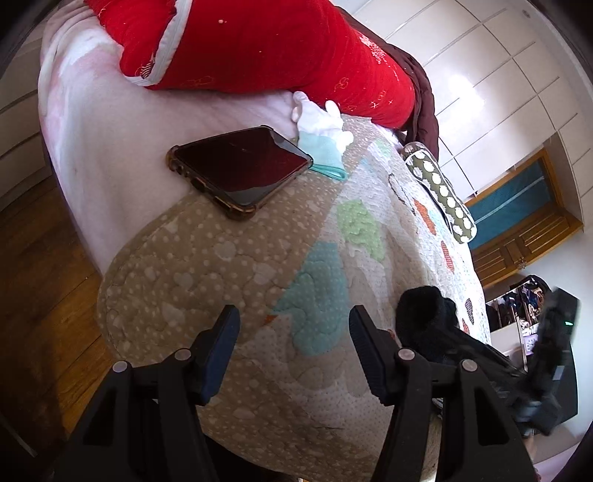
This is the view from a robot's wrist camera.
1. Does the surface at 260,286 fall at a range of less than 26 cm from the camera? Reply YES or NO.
YES.
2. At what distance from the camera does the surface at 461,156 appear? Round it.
158 cm.
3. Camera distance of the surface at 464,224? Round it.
64 cm.
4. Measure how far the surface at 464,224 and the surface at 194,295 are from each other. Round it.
85 cm.
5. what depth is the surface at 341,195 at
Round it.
27 cm.
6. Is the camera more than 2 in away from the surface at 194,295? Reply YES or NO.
YES.
